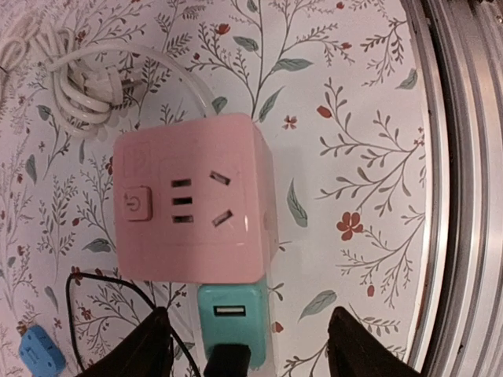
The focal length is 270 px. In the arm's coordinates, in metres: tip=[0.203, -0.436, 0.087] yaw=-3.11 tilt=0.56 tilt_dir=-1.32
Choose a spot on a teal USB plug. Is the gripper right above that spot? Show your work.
Teal USB plug: pixel (233, 310)
Where the gripper would land: (250, 323)
Gap right in the image ≈ -0.007 m
Gap up in the image ≈ 0.006 m
Image right, in the arm's axes = (cos(yaw), sin(yaw)) = (cos(-3.11), sin(-3.11)) = (-1.000, -0.032)
Image up, in the arm's axes = (-sin(yaw), cos(yaw)) = (0.032, -1.000)
Move = gap right * image right + gap up * image up = -0.007 * (-1.000, -0.032) + 0.006 * (0.032, -1.000) = (0.007, -0.006) m
Goal = tip + move = (0.203, -0.436) + (0.007, -0.006) = (0.210, -0.442) m
Distance to move = sqrt(0.007^2 + (-0.006)^2) = 0.009 m
Lined up (within 0.02 m)? 0.009 < 0.02, so yes
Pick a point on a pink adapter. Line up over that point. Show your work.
Pink adapter: pixel (194, 203)
Where the gripper would land: (250, 323)
Gap right in the image ≈ -0.019 m
Gap up in the image ≈ 0.046 m
Image right, in the arm's axes = (cos(yaw), sin(yaw)) = (cos(-3.11), sin(-3.11)) = (-1.000, -0.032)
Image up, in the arm's axes = (-sin(yaw), cos(yaw)) = (0.032, -1.000)
Move = gap right * image right + gap up * image up = -0.019 * (-1.000, -0.032) + 0.046 * (0.032, -1.000) = (0.020, -0.045) m
Goal = tip + move = (0.203, -0.436) + (0.020, -0.045) = (0.223, -0.481) m
Distance to move = sqrt(0.020^2 + (-0.045)^2) = 0.049 m
Lined up before moving (within 0.02 m)? 0.049 >= 0.02, so no
